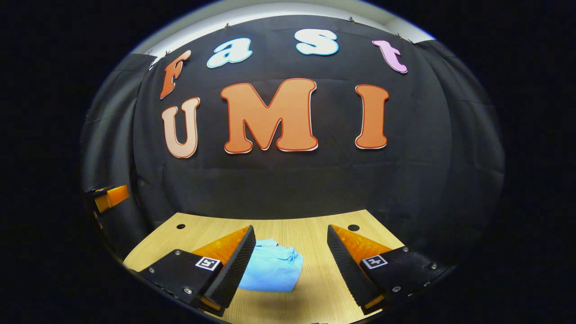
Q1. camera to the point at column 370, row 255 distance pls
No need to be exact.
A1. approximately 73 mm

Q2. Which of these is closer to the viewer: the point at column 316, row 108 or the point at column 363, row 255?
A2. the point at column 363, row 255

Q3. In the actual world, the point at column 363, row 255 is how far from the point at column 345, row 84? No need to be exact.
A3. approximately 615 mm

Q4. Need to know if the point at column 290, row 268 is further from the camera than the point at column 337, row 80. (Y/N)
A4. N

